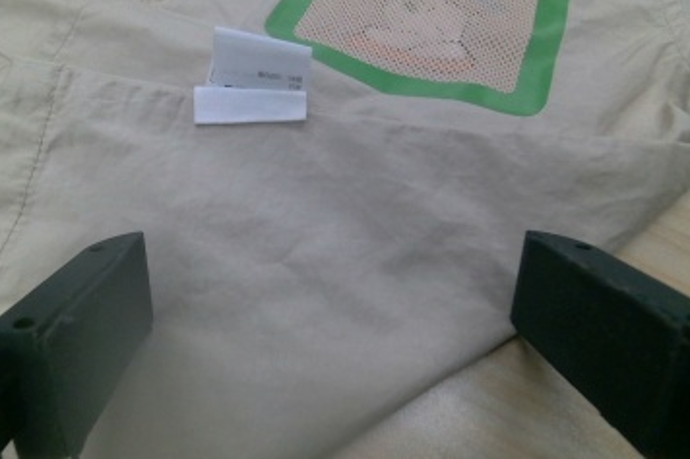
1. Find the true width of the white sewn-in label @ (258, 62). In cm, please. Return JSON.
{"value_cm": 1.4}
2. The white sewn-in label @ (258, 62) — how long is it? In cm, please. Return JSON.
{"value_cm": 2.6}
